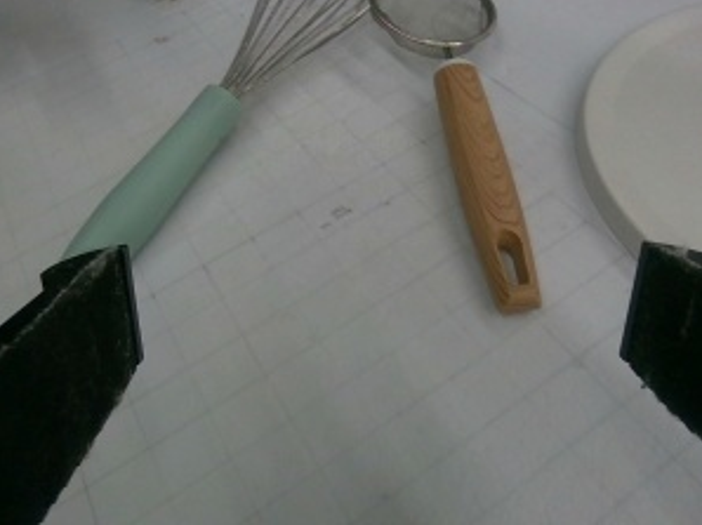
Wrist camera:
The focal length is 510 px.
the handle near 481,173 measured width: 2.1 centimeters
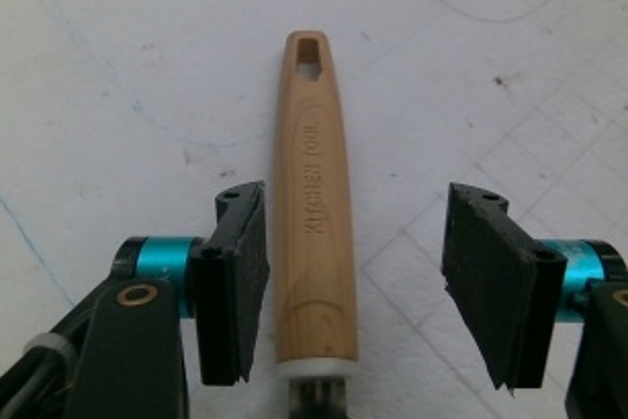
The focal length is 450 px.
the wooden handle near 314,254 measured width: 2.2 centimeters
